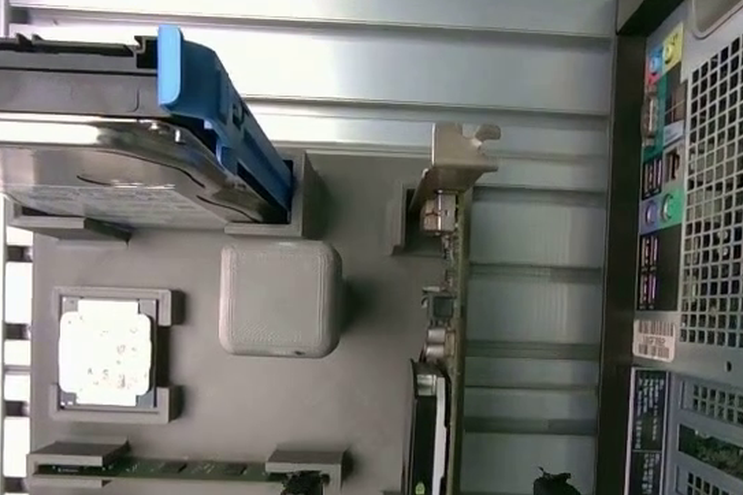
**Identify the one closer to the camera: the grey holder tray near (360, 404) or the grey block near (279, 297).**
the grey block

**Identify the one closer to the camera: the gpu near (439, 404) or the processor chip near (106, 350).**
the gpu

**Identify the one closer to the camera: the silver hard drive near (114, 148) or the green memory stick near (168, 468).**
the silver hard drive

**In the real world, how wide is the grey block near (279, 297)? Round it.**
1 in

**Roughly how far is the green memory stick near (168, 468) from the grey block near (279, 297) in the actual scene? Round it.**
7 in

